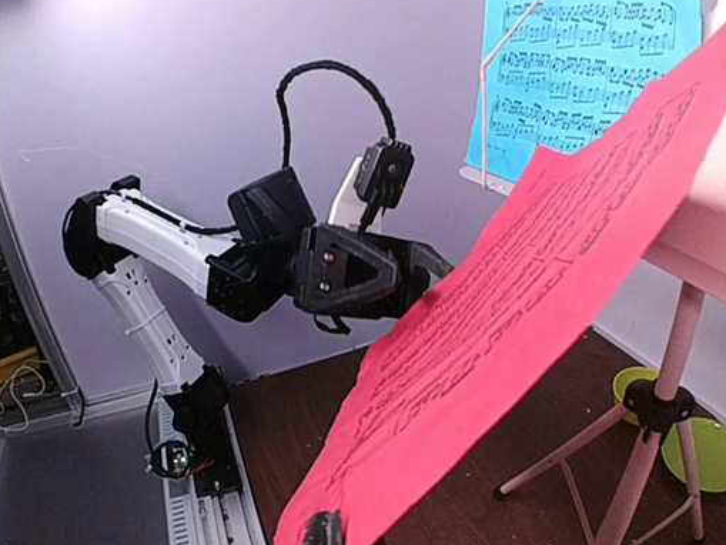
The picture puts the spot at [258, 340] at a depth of 87.8 centimetres.
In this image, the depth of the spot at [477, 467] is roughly 64.0 centimetres.
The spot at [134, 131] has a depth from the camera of 67.5 centimetres.
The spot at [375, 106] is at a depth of 81.4 centimetres.
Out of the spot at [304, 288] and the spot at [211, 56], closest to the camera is the spot at [304, 288].
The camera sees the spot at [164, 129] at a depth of 69.3 centimetres.
